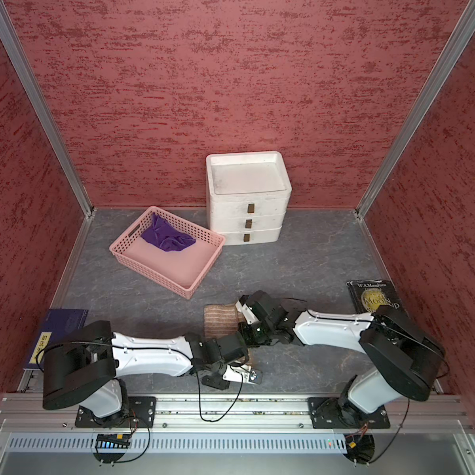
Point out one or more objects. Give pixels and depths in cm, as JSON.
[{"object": "purple dishcloth", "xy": [162, 234], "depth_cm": 110.0}, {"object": "pink plastic basket", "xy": [182, 271], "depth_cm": 103.9}, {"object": "white three-drawer organizer", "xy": [246, 211], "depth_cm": 97.7}]
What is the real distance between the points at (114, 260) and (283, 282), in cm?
61.1
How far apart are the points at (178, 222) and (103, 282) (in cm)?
34.8
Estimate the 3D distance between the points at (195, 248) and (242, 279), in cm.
22.1
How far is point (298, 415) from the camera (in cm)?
76.5
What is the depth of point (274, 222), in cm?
103.5
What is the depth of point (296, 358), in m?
0.849
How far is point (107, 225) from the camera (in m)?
1.177
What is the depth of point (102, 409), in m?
0.603
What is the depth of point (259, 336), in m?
0.765
